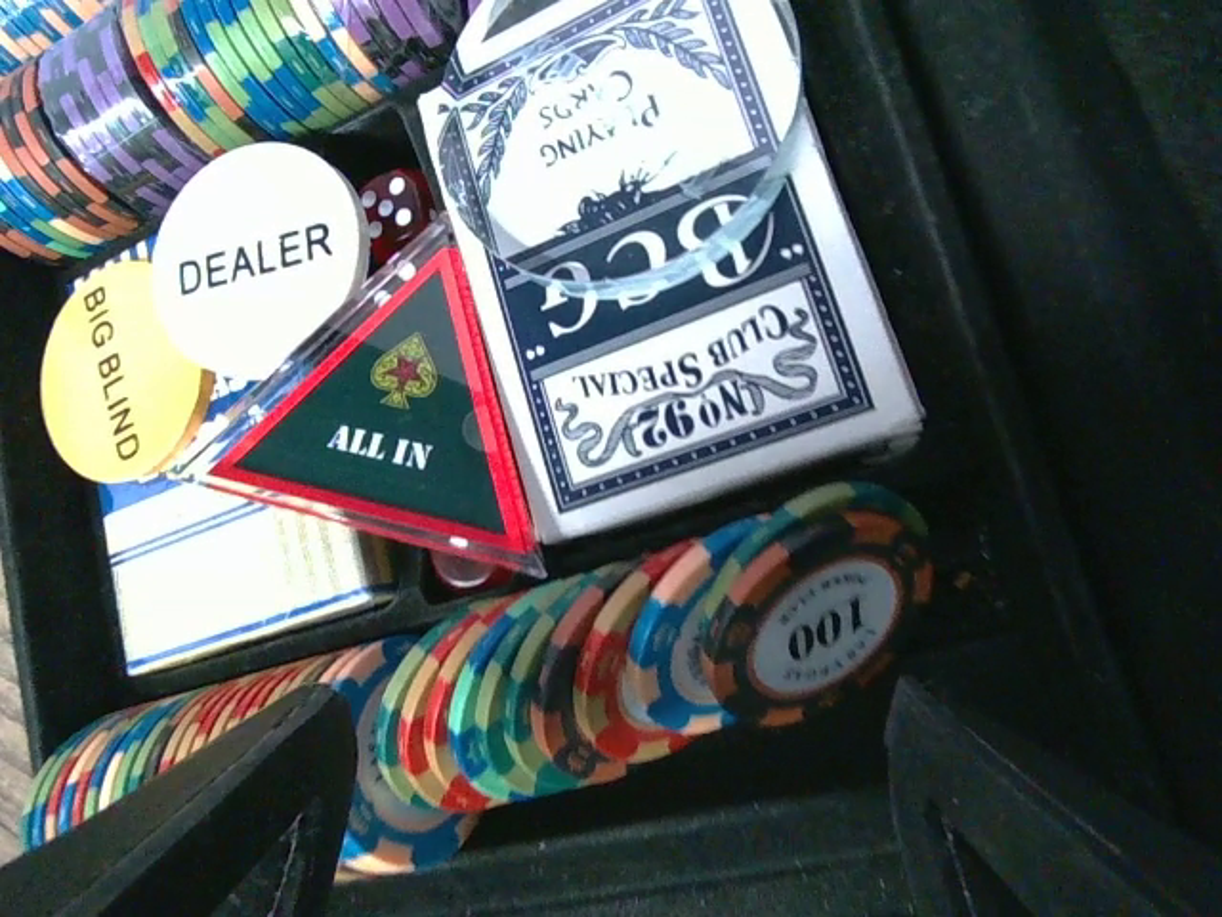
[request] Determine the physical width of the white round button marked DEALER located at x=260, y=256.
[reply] The white round button marked DEALER located at x=260, y=256 has a width of 4.7 centimeters.
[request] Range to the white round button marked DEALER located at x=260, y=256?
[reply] The range from the camera to the white round button marked DEALER located at x=260, y=256 is 14.4 centimeters.
